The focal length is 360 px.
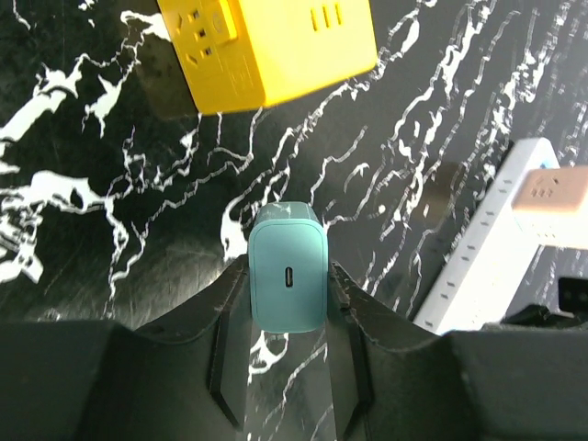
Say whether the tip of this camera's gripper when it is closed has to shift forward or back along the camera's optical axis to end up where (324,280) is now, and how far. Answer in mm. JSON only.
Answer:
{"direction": "back", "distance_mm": 21}

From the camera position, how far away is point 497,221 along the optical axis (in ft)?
1.088

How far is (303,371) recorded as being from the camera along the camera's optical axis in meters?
0.243

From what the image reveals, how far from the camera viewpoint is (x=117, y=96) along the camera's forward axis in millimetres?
144

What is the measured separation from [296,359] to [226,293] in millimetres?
151

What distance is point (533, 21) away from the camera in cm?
36.2

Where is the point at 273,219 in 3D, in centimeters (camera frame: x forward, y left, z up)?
(12.5, 0.8, 0.2)

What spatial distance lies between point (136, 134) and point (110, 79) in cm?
2.3

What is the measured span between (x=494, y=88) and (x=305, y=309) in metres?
0.322

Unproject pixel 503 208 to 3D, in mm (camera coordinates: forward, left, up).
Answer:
(337, -198, 15)

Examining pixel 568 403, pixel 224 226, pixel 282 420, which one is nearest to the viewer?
pixel 568 403

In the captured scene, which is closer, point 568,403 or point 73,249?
point 568,403

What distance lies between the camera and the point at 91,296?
0.497 feet

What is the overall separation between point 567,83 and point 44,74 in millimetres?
562

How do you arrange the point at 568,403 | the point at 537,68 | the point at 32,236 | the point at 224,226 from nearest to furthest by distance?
1. the point at 568,403
2. the point at 32,236
3. the point at 224,226
4. the point at 537,68

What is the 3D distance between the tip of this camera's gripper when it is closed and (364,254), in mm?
123

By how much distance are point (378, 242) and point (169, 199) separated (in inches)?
6.33

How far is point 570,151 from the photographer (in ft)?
1.665

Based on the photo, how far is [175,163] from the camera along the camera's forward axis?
0.537 ft

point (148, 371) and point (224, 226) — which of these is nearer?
point (148, 371)

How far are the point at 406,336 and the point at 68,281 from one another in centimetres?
13.6

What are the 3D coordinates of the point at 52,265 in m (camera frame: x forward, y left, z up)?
(0.141, 0.096, -0.017)

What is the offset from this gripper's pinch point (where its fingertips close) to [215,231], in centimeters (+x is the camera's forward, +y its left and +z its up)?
(3.4, 3.9, 1.5)

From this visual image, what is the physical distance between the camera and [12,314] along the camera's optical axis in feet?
0.445

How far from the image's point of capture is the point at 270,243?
0.124 metres

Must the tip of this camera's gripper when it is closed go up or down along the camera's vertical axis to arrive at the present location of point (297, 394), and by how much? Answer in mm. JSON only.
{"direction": "down", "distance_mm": 97}
